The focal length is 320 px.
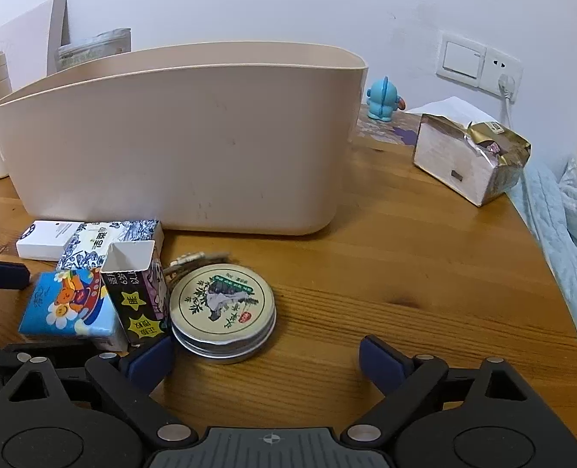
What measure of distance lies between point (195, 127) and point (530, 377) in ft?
0.80

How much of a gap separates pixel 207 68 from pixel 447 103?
34.6cm

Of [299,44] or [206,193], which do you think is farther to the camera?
[299,44]

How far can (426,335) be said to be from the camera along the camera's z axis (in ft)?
0.54

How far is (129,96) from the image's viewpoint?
0.15 meters

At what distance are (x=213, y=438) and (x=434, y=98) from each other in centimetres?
62.3

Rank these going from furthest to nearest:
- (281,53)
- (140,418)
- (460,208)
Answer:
(281,53) → (460,208) → (140,418)

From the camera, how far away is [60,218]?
0.703 ft

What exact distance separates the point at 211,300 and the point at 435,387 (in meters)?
0.11

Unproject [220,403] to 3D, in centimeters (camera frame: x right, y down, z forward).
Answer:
(-3.1, 7.6, 12.9)

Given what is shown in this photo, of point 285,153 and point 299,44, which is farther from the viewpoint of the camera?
point 299,44

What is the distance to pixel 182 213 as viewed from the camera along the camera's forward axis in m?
0.20

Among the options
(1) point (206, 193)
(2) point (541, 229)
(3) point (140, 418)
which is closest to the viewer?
(3) point (140, 418)

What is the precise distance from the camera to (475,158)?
27.6cm

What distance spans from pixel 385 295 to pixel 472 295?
0.218ft

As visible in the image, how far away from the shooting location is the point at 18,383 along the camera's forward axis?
0.184 ft

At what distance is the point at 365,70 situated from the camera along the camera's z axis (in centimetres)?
15.8

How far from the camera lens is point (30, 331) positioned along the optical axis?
0.395 ft

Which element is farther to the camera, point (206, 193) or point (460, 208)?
point (460, 208)

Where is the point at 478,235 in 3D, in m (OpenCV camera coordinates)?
(0.168, -0.002, 0.249)

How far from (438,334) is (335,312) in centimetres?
6.3

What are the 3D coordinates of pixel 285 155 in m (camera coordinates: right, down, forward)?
(-0.001, -0.044, 0.176)

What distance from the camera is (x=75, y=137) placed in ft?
0.53
